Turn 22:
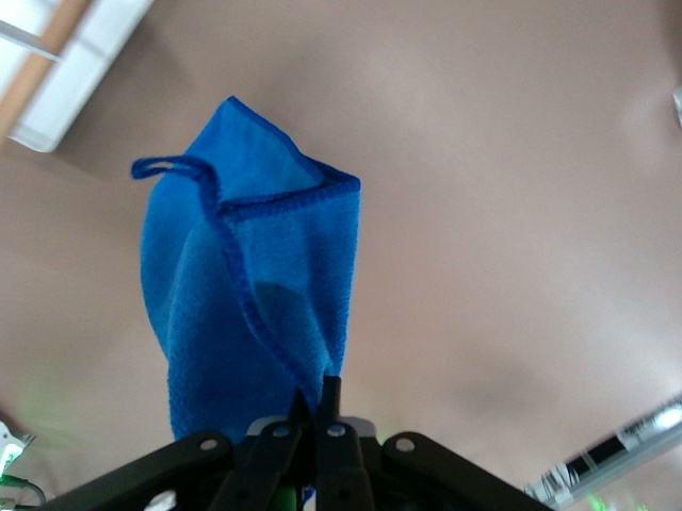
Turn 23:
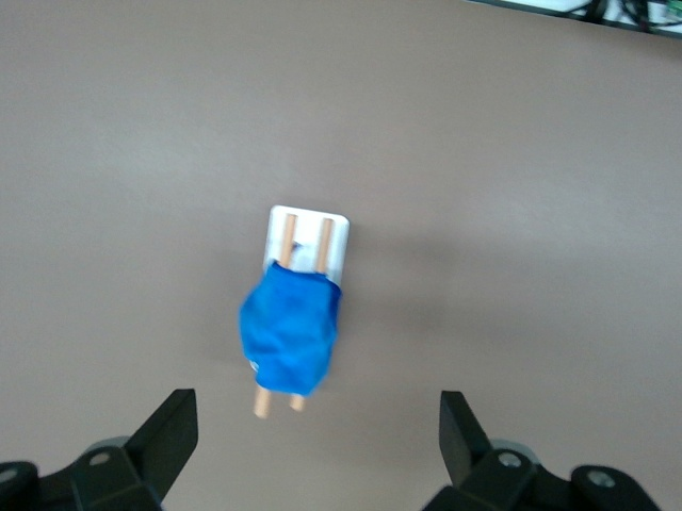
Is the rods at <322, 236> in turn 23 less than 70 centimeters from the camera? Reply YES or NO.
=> YES
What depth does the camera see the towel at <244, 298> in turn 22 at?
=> 14.1 centimeters
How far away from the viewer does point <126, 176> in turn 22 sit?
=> 40.9 centimeters
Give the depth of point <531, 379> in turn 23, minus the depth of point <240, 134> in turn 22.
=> 44.0 centimeters
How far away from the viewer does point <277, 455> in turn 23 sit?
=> 62.9 centimeters
